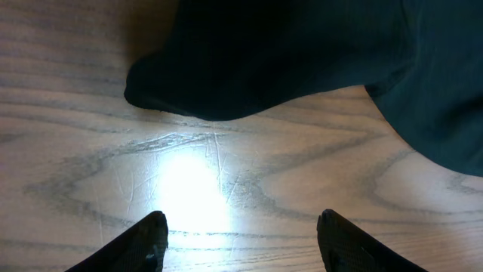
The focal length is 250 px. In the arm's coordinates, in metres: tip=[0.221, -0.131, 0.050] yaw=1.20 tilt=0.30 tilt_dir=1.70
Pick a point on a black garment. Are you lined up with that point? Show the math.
Black garment: pixel (255, 53)
Going straight down, the gripper lands at: (215, 160)
Error right in the image ≈ 0.023 m
Error up in the image ≈ 0.063 m
Image right, in the arm's axes = (cos(yaw), sin(yaw)) = (cos(1.20), sin(1.20)) = (0.362, 0.932)
Image up, in the arm's axes = (-sin(yaw), cos(yaw)) = (-0.932, 0.362)
Move = error right × image right + error up × image up = 0.023 × (0.362, 0.932) + 0.063 × (-0.932, 0.362) = (-0.050, 0.044) m
Target = tip + move = (0.221, -0.131) + (-0.050, 0.044) = (0.171, -0.087) m
Length of the move = √((-0.050)² + 0.044²) = 0.067 m
Lined up (within 0.02 m)? 0.067 ≥ 0.02, so no
